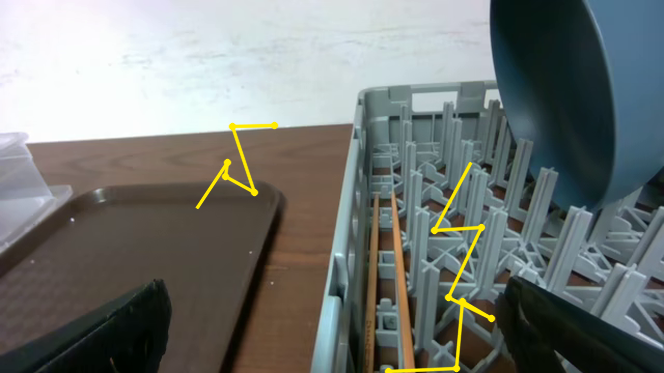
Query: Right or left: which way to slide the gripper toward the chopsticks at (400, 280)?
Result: right
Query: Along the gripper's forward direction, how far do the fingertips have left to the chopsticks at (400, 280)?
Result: 5.8 inches
